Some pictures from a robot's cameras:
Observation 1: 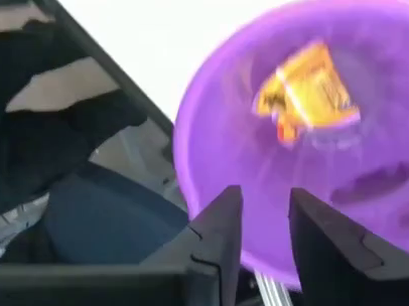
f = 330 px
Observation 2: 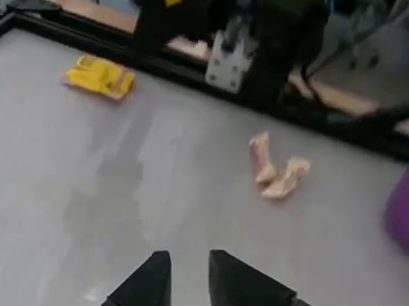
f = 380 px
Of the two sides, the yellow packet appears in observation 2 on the left.
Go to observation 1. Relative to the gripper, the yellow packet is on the right.
